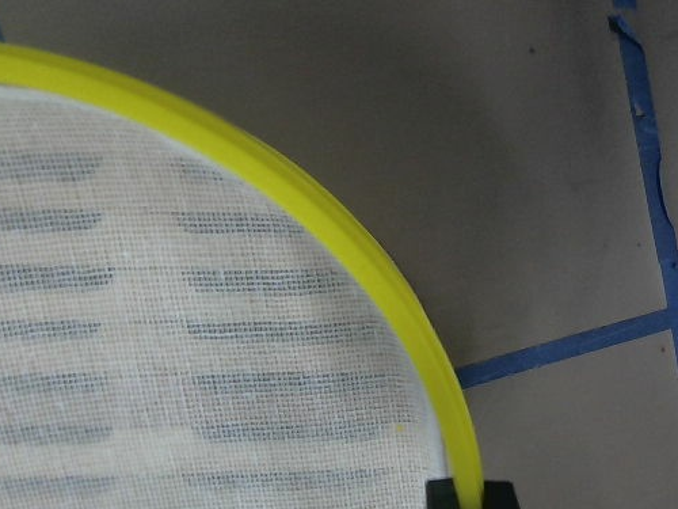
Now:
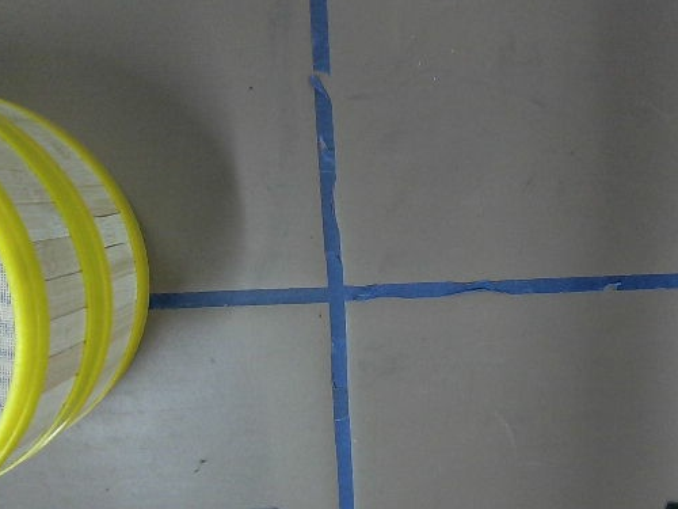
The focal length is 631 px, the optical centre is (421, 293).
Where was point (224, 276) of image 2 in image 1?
[529, 326]
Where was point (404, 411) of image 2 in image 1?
out of view
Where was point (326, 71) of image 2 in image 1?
[630, 5]
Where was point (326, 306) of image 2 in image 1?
[668, 334]
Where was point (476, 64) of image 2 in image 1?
out of view
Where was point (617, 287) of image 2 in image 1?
out of view
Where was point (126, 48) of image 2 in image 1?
[349, 26]
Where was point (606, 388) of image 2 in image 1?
out of view
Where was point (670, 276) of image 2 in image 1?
out of view
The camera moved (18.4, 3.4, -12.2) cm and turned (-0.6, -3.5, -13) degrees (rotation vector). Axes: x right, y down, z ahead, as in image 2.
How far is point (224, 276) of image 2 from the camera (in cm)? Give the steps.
Same point in image 1: (529, 326)
Lens distortion: small
Corrected for the turn = (529, 326) rotated by (0.6, 3.5, 13) degrees = (559, 348)
Disparity in x = 559 − 224 = 335 px
Pixels from centre = 559 − 421 = 138 px
Depth = (focal length × move right − pixels from centre × move ahead) ÷ disparity = (631 × 18.4 − 138 × (-12.2)) ÷ 335 = (11610.4 − (-1683.6)) ÷ 335 = 13294 ÷ 335 = 39.7 cm
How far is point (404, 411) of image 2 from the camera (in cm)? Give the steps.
Same point in image 1: out of view, so can't triangulate
Depth by eye ≈ 41.9 cm
